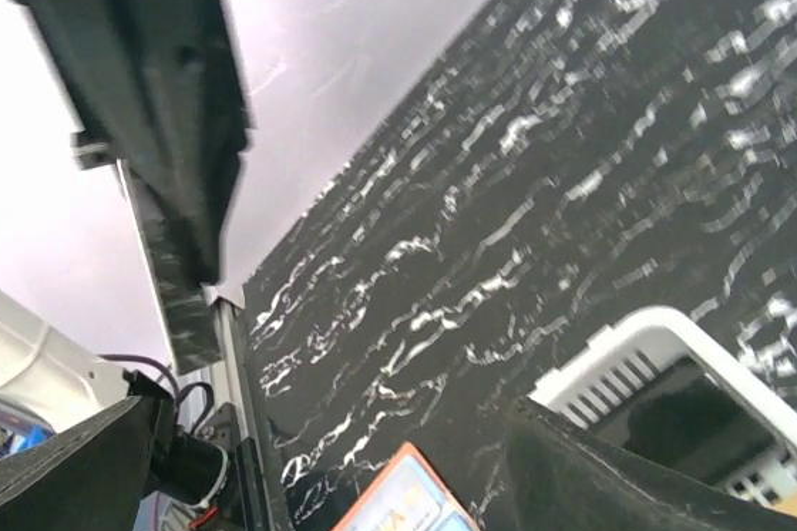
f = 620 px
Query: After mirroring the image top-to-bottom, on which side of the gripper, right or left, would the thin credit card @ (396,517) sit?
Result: Right
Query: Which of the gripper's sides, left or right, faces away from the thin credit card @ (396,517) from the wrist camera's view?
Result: Left
